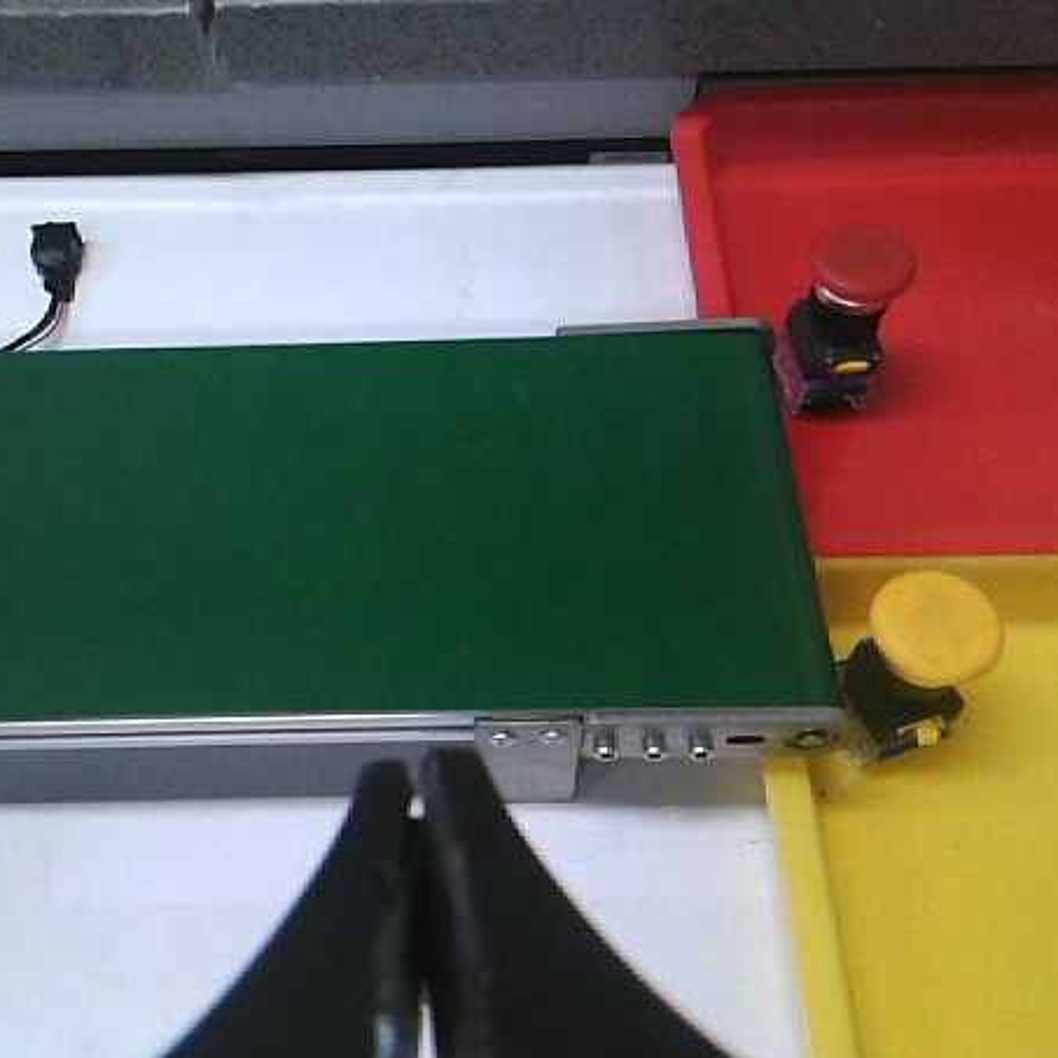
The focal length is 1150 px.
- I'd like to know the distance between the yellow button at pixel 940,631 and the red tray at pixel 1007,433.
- Roughly 16.9 centimeters
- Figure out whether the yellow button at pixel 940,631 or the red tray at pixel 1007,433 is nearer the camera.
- The yellow button
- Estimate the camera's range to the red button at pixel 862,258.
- Roughly 42.3 centimeters
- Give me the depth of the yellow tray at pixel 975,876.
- Roughly 37.7 centimeters
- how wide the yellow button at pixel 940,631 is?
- Roughly 3.6 centimeters
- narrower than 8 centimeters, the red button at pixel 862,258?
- Yes
